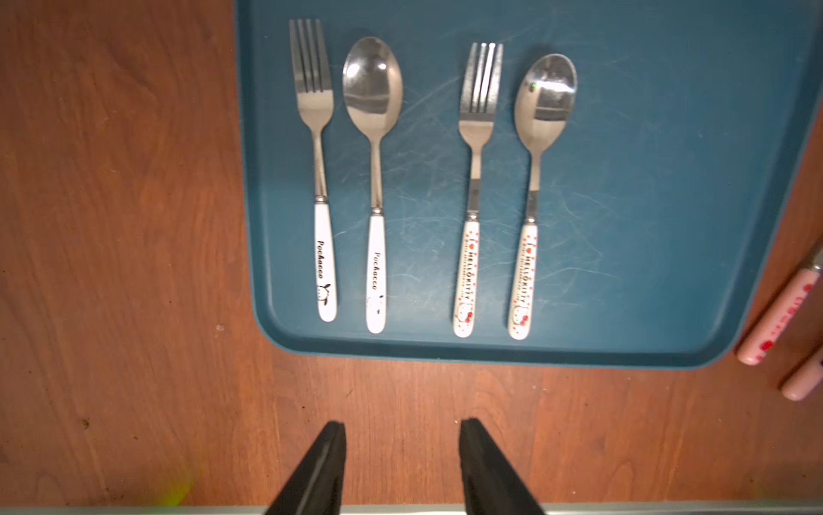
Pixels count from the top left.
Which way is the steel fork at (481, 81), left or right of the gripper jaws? For the steel fork at (481, 81), it's right.
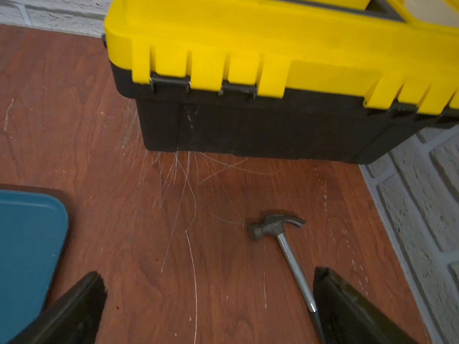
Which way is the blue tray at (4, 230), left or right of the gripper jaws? For the blue tray at (4, 230), it's left.
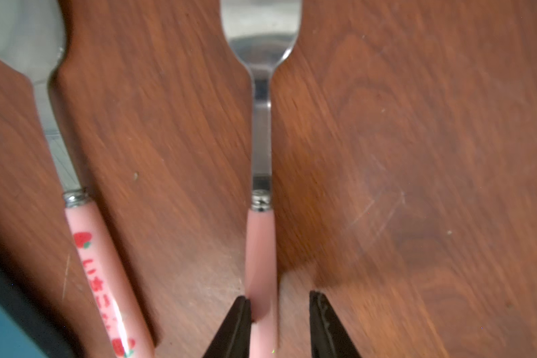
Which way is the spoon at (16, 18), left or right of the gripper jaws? For the spoon at (16, 18), it's left.
